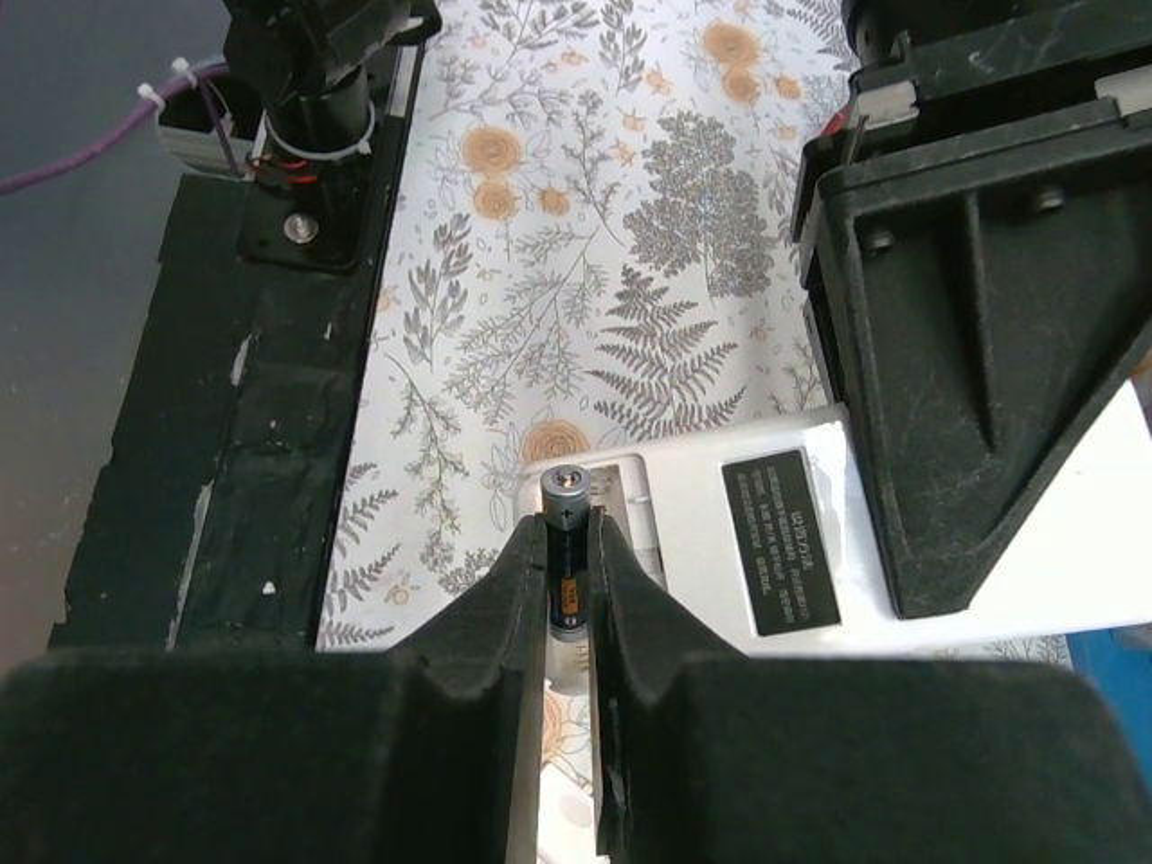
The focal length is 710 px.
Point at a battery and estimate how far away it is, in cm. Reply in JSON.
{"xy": [566, 485], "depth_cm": 13.6}
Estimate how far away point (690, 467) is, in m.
0.153
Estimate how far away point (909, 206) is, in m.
0.124
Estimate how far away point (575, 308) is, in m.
0.442
